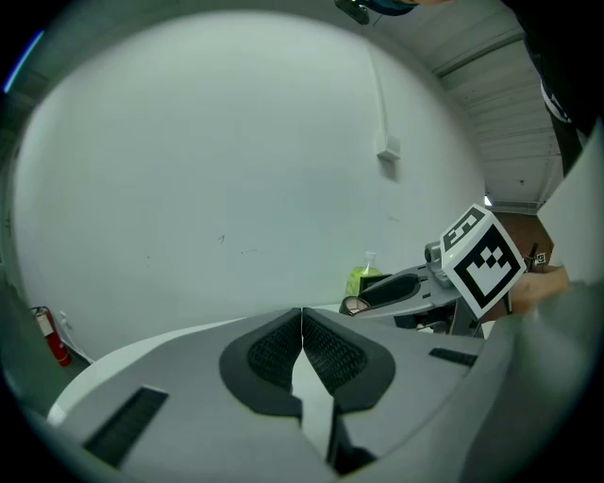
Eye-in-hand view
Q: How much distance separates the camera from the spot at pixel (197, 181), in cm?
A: Approximately 32.3 centimetres.
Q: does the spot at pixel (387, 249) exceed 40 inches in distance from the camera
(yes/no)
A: No.
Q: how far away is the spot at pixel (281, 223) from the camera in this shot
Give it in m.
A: Approximately 0.400 metres.
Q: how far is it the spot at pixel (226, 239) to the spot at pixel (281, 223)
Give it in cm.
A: Approximately 16.2 centimetres.
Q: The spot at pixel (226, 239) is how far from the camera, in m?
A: Approximately 0.366 metres.
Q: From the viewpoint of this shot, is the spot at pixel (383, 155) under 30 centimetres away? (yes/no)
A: No.
